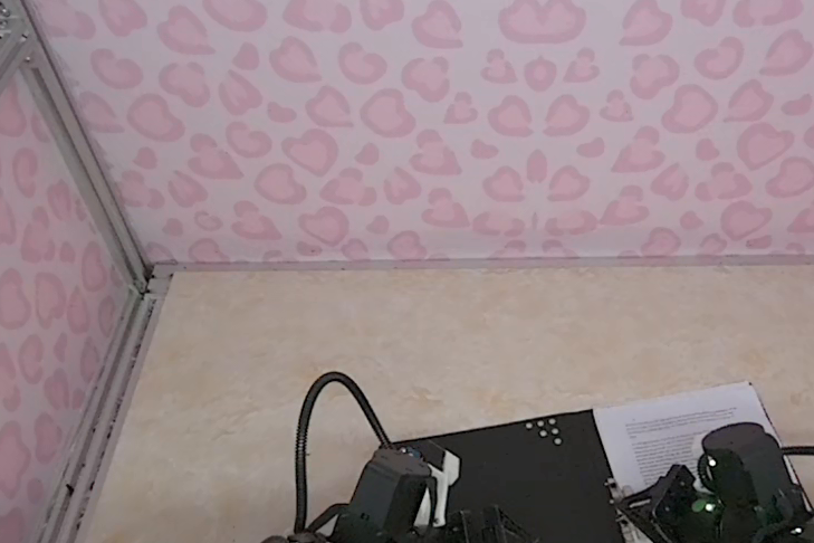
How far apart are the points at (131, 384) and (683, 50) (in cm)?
83.6
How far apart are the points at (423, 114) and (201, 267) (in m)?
0.433
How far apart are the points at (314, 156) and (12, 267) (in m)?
0.388
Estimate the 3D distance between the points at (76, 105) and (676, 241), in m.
0.836
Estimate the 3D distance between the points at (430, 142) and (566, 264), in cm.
28.2
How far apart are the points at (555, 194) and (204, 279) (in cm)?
52.9
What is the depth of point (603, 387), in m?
1.098
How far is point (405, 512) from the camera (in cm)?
75.0
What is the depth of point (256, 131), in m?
1.096
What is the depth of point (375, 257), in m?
1.267
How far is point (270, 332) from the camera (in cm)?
116.6
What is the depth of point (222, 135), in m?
1.096
